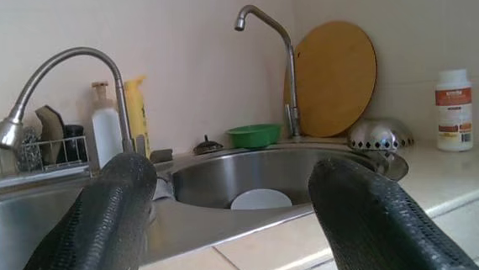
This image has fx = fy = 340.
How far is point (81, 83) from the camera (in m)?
0.765
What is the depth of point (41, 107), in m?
0.683
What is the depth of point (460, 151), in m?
0.570
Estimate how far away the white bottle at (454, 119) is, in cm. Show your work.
Real span ≈ 13.7 cm
Edge pixels: (452, 70), (456, 152)
Apparent span = √((456 − 452)² + (152 − 70)²) = 82 px
Depth = focal length × real span ÷ apparent span = 340 × 13.7 ÷ 82 = 56.8 cm
